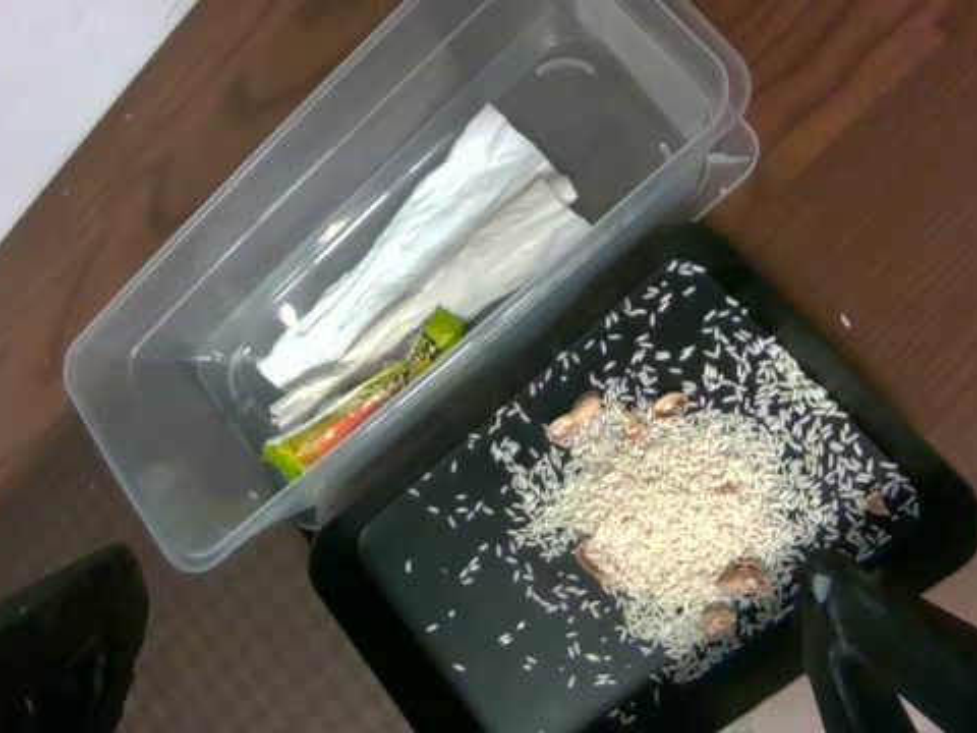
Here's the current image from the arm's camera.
side shift to align with the black tray @ (497,695) (millimetres; count left as positive) = -18
the black tray @ (497,695) offset from the jaw tips along pointing direction (millimetres) = 177
